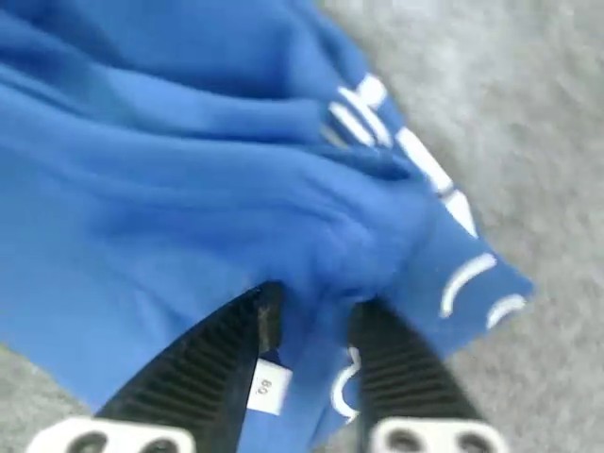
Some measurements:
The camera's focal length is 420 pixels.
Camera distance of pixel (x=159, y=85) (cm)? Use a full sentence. Pixel (x=159, y=85) appears at a camera distance of 11.5 cm.
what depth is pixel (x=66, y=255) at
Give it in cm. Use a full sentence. In this image, the depth of pixel (x=66, y=255) is roughly 13.1 cm.
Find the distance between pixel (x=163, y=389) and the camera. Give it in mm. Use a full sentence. In this image, the depth of pixel (x=163, y=389) is roughly 86 mm.
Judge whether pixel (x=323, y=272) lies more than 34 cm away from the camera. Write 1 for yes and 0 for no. 0
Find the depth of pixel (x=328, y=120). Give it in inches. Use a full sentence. From where the picture was taken, pixel (x=328, y=120) is about 4.8 in away.
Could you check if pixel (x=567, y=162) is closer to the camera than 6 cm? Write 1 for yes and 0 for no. 0
